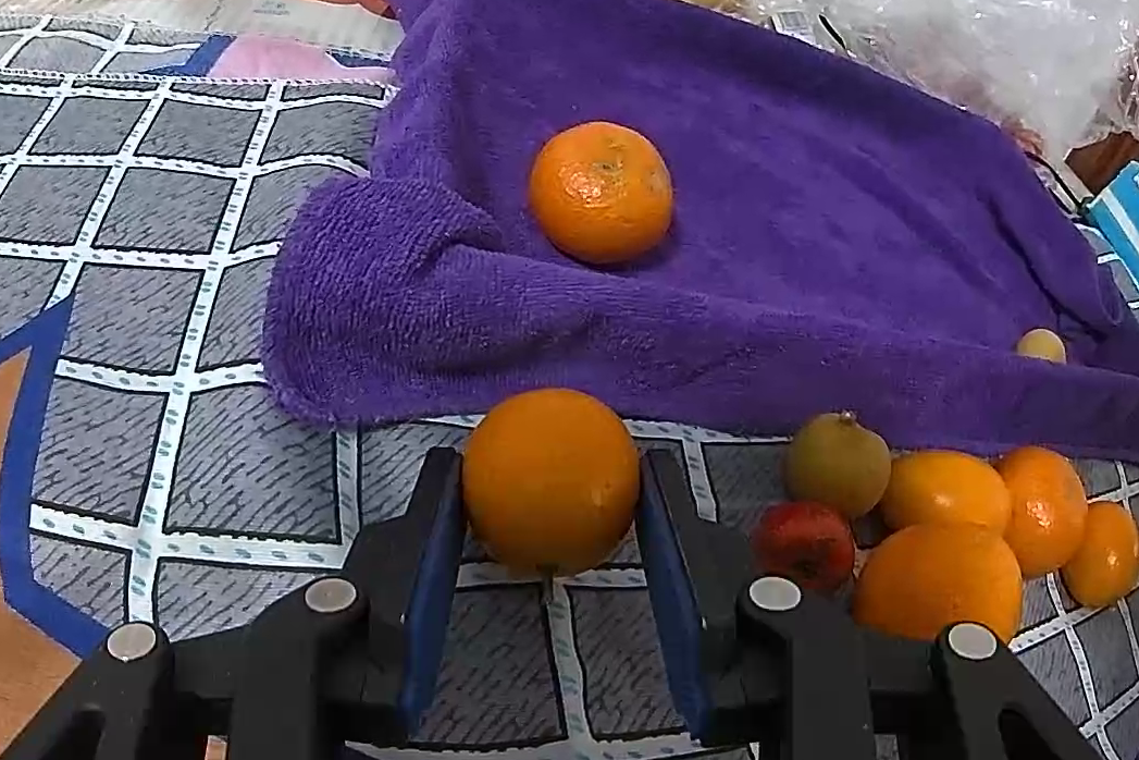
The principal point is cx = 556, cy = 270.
<question>What is the position of the mandarin in millimetres, measured from the camera along the axes x right, y forward, z up?</question>
<answer>(14, 176, 28)</answer>
